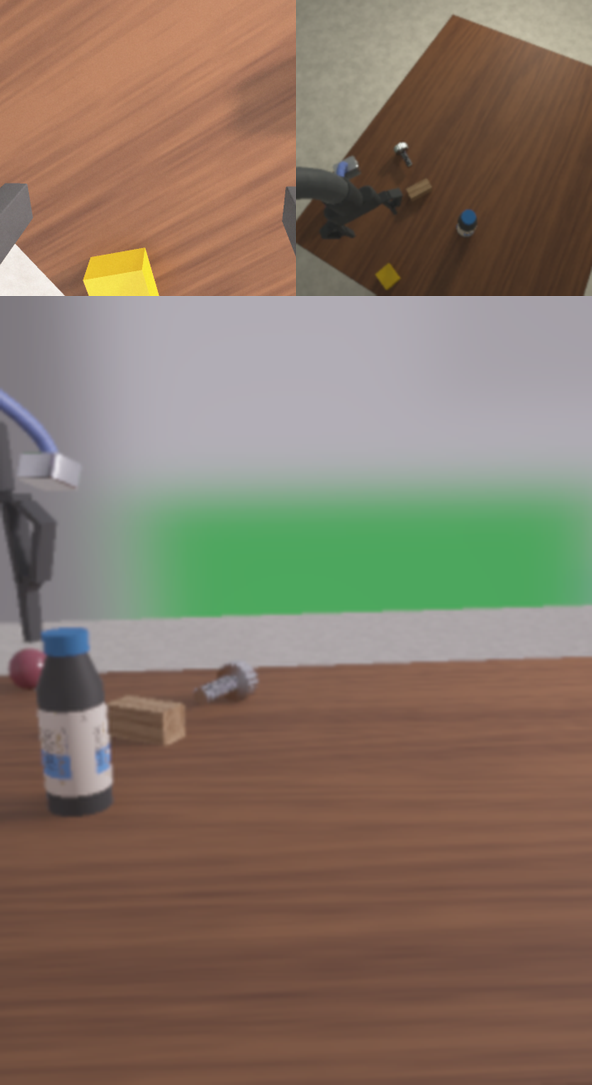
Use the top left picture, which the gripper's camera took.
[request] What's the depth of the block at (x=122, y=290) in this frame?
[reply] 23.7 cm.
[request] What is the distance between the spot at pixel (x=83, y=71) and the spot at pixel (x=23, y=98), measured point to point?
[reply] 3.8 cm.
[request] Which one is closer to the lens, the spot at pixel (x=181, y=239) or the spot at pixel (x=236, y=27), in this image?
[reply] The spot at pixel (x=236, y=27).
